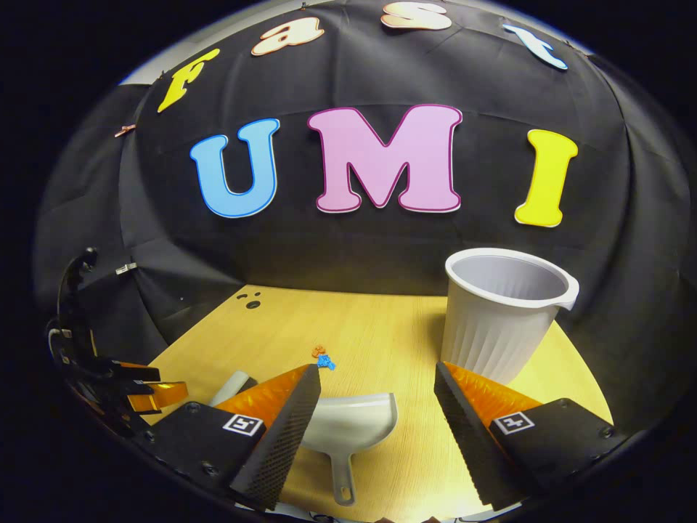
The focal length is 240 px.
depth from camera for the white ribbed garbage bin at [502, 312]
9.2 inches
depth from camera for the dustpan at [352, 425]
11.9 inches
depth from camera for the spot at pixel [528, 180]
15.5 inches
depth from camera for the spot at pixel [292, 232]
27.1 inches
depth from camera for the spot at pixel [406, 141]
18.0 inches
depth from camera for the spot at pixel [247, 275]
33.6 inches
